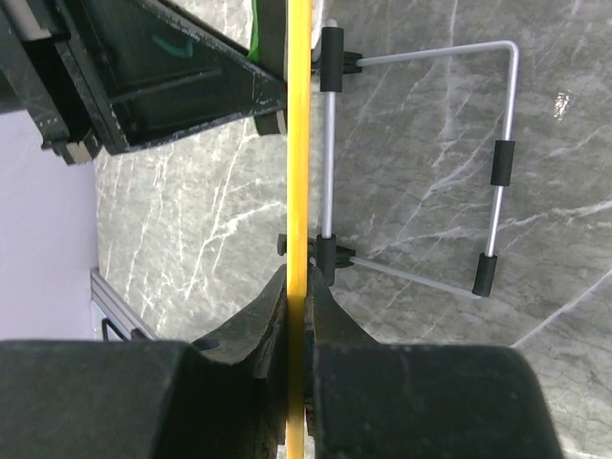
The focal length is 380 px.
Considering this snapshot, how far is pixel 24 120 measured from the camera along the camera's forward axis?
0.581 m

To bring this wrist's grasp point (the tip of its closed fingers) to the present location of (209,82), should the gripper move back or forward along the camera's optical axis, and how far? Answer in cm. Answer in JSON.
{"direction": "forward", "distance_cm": 2.0}

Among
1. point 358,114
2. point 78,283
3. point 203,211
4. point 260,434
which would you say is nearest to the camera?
point 260,434

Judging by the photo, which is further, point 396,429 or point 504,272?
point 504,272

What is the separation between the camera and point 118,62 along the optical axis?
0.153 m

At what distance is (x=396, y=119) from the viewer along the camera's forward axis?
0.265 metres

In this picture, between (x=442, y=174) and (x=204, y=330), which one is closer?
(x=442, y=174)

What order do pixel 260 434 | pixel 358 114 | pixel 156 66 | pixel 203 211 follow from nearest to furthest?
pixel 260 434 → pixel 156 66 → pixel 358 114 → pixel 203 211

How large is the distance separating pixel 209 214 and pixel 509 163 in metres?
0.324

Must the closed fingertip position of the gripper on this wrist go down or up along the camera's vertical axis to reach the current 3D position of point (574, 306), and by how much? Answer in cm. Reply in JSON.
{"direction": "down", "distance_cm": 2.7}

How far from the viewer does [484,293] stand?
240 millimetres

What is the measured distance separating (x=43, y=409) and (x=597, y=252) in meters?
0.246

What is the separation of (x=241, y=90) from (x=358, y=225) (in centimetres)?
15.9

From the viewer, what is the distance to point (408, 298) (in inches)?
11.17

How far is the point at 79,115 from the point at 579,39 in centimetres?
24.1

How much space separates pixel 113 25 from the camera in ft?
0.477

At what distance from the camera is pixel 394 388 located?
31 mm

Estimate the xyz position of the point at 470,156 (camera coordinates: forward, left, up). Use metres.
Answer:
(0.236, -0.099, 0.045)

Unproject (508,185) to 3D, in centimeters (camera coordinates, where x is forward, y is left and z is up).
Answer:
(22.1, -11.5, 2.5)

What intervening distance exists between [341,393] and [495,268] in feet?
0.775

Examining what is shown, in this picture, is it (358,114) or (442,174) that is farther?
(358,114)

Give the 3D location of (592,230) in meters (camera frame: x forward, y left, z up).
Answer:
(0.201, -0.151, -0.002)

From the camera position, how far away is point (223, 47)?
163 millimetres

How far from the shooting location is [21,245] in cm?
64.8

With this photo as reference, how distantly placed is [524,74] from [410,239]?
4.92 inches

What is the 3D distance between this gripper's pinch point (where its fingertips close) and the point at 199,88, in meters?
0.096

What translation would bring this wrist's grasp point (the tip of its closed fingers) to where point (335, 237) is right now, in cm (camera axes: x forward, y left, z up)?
(15.1, -2.3, 1.1)
